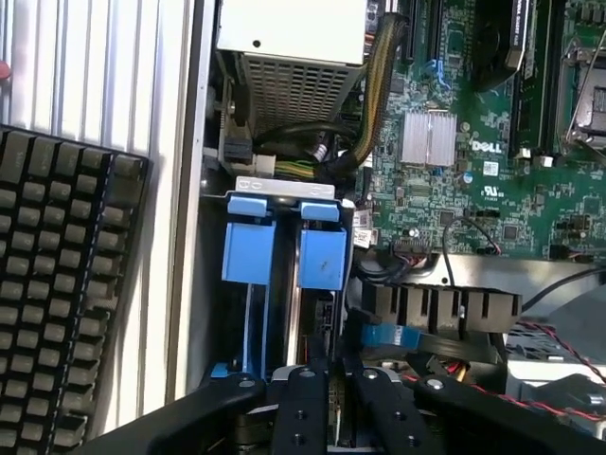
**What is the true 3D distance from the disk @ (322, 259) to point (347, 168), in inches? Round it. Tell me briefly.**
The distance of the disk @ (322, 259) from point (347, 168) is about 3 in.

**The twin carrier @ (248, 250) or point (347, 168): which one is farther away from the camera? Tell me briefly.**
Of the twin carrier @ (248, 250) and point (347, 168), the more remote from the camera is point (347, 168).

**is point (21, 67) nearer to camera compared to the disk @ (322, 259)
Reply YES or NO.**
NO.

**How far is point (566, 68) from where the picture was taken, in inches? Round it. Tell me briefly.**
Looking through the camera, point (566, 68) is about 13 in away.

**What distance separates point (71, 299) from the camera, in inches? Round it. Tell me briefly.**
In this image, the depth of point (71, 299) is roughly 11 in.

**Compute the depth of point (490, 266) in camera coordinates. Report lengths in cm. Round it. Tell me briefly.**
Along the camera's viewing axis, point (490, 266) is 33 cm out.

